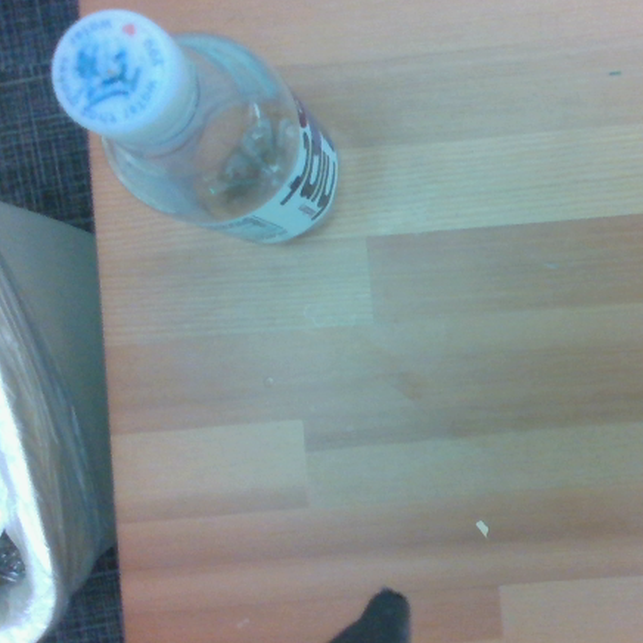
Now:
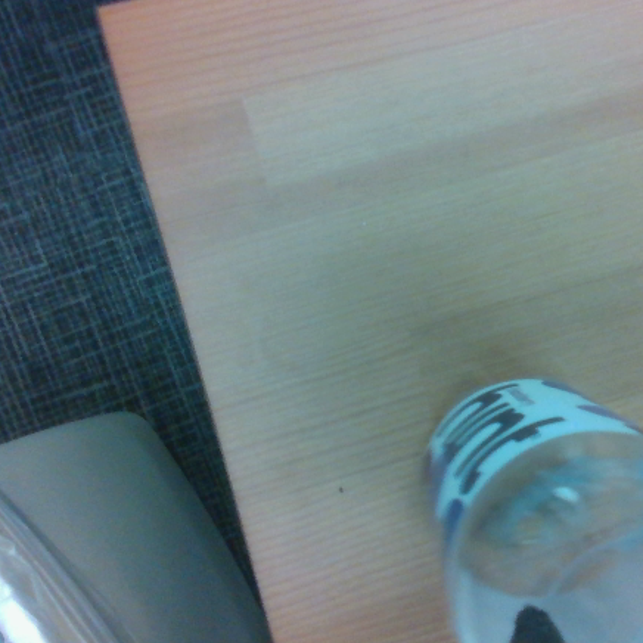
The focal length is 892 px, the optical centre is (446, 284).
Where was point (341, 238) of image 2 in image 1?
[192, 3]
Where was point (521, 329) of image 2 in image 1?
[302, 88]
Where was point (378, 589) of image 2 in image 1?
[172, 242]
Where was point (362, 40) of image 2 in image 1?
out of view
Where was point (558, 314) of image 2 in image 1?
[329, 82]
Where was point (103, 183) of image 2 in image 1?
hidden
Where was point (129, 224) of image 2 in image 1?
hidden
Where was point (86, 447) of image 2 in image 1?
[61, 236]
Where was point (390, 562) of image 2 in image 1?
[184, 226]
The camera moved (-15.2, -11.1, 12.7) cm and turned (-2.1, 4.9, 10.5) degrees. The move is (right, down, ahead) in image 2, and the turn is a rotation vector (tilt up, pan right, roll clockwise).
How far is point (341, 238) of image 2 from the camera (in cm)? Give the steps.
Match in image 1: (192, 3)
Lens distortion: small
Corrected for the turn = (192, 3) rotated by (2.1, -4.9, -10.5) degrees = (51, 18)
Parallax in x = 51 - 341 = -290 px
Pixels from centre = 51 - 446 = -395 px
Depth = (focal length * move right - pixels from centre * move ahead) / parallax = (892 * (-15.2) - (-395) * 12.7) / (-290) = (-13558.4 - (-5016.5)) / (-290) = -8541.9 / (-290) = 29.5 cm
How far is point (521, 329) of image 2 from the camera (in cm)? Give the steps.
Match in image 1: (302, 88)
Lens distortion: small
Corrected for the turn = (302, 88) rotated by (2.1, -4.9, -10.5) degrees = (184, 87)
Parallax in x = 184 - 521 = -337 px
Pixels from centre = 184 - 446 = -262 px
Depth = (focal length * move right - pixels from centre * move ahead) / parallax = (892 * (-15.2) - (-262) * 12.7) / (-337) = (-13558.4 - (-3327.4)) / (-337) = -10231 / (-337) = 30.4 cm
